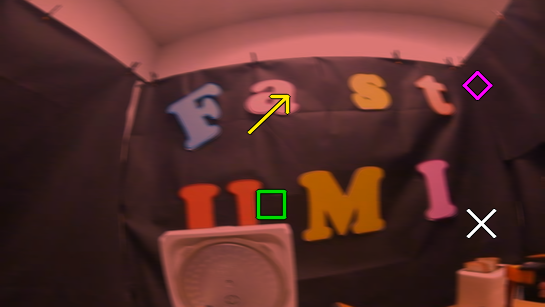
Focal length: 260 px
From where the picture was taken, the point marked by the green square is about 861 mm away.
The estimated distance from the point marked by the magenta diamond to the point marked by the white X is 807 mm.
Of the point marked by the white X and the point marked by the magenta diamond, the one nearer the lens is the point marked by the white X.
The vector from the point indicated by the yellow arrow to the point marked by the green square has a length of 519 mm.
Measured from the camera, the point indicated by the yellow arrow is 1050 mm away.
